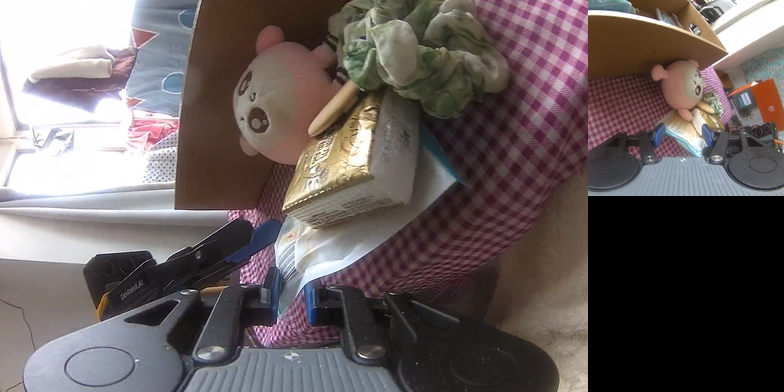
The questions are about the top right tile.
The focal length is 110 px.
Operator: What's the z-distance of the checked cloth at pixel (607, 102) from the camera?
A. 238 millimetres B. 141 millimetres
Robot: B
Operator: the depth at the pink plush toy at pixel (681, 87)?
A. 189 millimetres B. 321 millimetres
Robot: A
Operator: When you look at this picture and think about how far things are from the camera, which would you say is nearer, the cardboard box at pixel (622, 45) or the gold tissue pack at pixel (707, 120)?
A. the gold tissue pack B. the cardboard box
Robot: B
Operator: How far is the cardboard box at pixel (622, 45) to point (650, 78)?
A. 68 millimetres B. 188 millimetres C. 113 millimetres D. 312 millimetres
Robot: C
Operator: If I drew a straight line from the green scrunchie at pixel (711, 101) to the pink plush toy at pixel (681, 87), how long would it be?
A. 235 millimetres B. 121 millimetres C. 32 millimetres D. 63 millimetres
Robot: B
Operator: How far would I have to move to get from the gold tissue pack at pixel (707, 120) to the checked cloth at pixel (607, 102) in a straight line?
A. 115 millimetres B. 74 millimetres C. 179 millimetres D. 47 millimetres
Robot: C
Operator: What is the distance between the camera and point (734, 106)?
A. 511 millimetres B. 891 millimetres C. 1554 millimetres D. 2708 millimetres
Robot: B
Operator: Find the distance between point (627, 41) and point (737, 56).
A. 601 millimetres B. 1165 millimetres
Robot: B
